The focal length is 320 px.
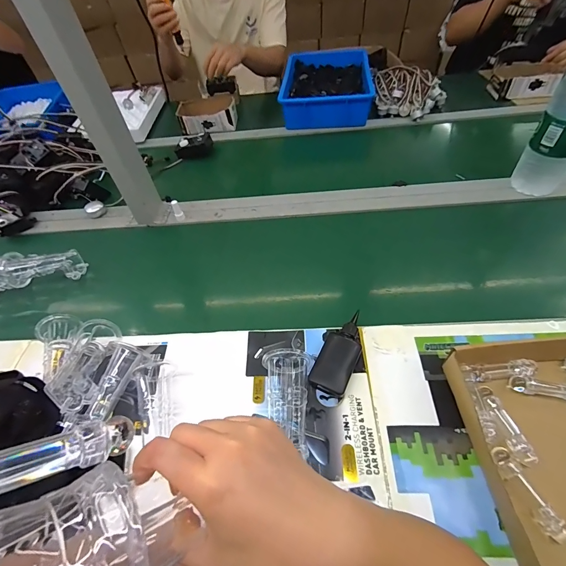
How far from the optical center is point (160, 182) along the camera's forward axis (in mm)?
953

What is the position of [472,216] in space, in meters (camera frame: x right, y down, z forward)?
(0.428, -0.151, 0.728)

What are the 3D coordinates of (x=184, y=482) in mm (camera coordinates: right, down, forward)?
(-56, 114, 183)

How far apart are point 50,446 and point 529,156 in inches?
34.89

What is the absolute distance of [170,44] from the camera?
40.95 inches

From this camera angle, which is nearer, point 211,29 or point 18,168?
point 18,168

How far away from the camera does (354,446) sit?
0.425 m

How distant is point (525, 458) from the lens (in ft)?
1.275

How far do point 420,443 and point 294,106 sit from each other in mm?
894

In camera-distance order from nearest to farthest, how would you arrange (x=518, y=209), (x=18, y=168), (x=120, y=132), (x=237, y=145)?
(x=120, y=132), (x=518, y=209), (x=18, y=168), (x=237, y=145)

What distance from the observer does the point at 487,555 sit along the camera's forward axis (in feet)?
1.151

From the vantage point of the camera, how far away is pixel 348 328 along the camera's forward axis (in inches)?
20.06

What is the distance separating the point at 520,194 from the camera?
28.14 inches

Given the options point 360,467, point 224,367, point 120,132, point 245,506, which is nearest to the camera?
point 245,506

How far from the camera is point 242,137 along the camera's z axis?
1.009 m

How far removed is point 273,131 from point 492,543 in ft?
3.449

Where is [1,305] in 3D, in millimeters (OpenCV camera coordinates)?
(-597, 48, 683)

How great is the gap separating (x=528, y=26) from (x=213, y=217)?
1.394 meters

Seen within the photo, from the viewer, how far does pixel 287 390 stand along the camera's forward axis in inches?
17.19

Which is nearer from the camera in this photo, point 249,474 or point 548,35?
point 249,474

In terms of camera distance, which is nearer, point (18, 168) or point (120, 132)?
point (120, 132)

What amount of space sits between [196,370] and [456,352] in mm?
383

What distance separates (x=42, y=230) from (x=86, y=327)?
0.419m
